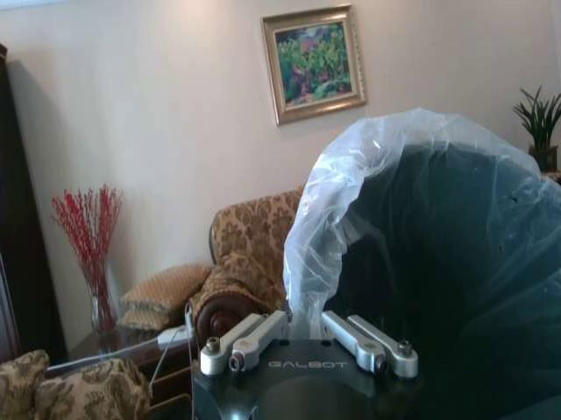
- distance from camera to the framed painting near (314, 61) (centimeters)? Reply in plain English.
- Measured from the camera, the framed painting near (314, 61) is 244 cm away.
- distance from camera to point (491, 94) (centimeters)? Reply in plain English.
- Measured from the camera, point (491, 94) is 278 cm away.
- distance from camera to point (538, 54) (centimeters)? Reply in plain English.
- Measured from the camera, point (538, 54) is 288 cm away.
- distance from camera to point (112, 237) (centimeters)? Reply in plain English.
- Measured from the camera, point (112, 237) is 214 cm away.
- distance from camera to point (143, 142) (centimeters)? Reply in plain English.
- Measured from the camera, point (143, 142) is 219 cm away.
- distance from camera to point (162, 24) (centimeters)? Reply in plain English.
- Measured from the camera, point (162, 24) is 222 cm away.
